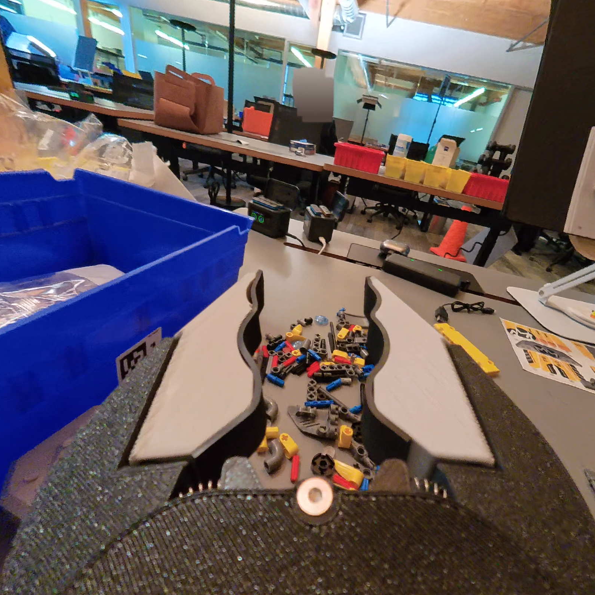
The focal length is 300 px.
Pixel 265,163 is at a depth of 178.6 centimetres.
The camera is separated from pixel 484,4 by 465.0 centimetres.
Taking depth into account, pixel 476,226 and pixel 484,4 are 344.8 centimetres apart.
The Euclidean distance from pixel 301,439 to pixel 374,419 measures 16.2 centimetres.
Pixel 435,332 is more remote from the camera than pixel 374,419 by 2.4 centimetres.
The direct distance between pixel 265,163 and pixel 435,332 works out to 187.9 centimetres.
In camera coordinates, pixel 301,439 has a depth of 21.3 centimetres.
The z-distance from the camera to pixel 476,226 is 474.2 centimetres.
